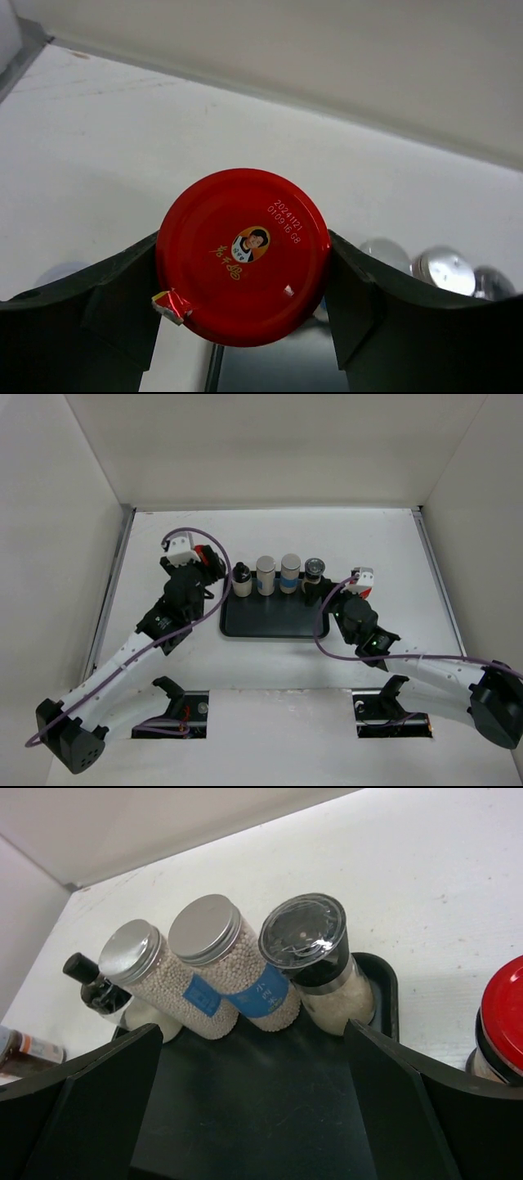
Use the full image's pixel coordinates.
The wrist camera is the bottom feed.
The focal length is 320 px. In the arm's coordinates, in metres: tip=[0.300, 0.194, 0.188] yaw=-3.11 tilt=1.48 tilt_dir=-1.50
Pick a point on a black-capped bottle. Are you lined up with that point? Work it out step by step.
Black-capped bottle: at (88, 977)
Where the gripper would land, going straight down: (344, 1108)
Error right in the picture ≈ -0.199 m
Error up in the picture ≈ 0.117 m
Picture right, in the arm's axes = (cos(yaw), sin(yaw)) = (cos(-3.11), sin(-3.11)) = (-1.000, -0.032)
Picture up, in the arm's axes = (-sin(yaw), cos(yaw)) = (0.032, -1.000)
Move = error right × picture right + error up × picture up = -0.199 × (-1.000, -0.032) + 0.117 × (0.032, -1.000) = (0.203, -0.111) m
Goal = tip + move = (0.300, 0.194) + (0.203, -0.111) = (0.503, 0.083) m
Length of the move = √(0.203² + (-0.111)²) = 0.231 m
Lined up (within 0.02 m)? 0.231 ≥ 0.02, so no
